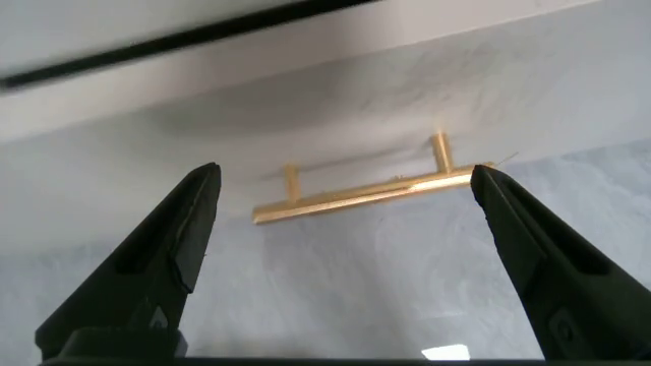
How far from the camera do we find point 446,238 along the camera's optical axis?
62.8cm

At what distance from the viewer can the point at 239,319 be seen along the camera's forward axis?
655mm

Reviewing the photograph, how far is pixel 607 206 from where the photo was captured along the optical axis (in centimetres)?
60.0

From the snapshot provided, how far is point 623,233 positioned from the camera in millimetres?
597

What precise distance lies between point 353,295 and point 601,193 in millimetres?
488

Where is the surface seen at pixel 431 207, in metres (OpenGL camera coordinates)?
(0.203, -0.049, -0.629)

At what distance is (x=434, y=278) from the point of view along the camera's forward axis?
0.63m

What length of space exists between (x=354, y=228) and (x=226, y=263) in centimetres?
26.7

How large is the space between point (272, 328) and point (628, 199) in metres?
0.69

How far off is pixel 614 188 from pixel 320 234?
539 millimetres

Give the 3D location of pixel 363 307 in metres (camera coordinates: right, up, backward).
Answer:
(0.076, -0.240, -0.639)

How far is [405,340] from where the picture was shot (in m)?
0.63

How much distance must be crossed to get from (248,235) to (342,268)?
0.20m

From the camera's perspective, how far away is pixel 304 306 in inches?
25.44

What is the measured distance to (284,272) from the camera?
0.66m

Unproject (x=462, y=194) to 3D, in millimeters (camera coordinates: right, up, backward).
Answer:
(255, -23, -618)

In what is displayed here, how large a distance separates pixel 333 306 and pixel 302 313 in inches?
2.39

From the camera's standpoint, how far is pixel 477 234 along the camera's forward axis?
622 mm
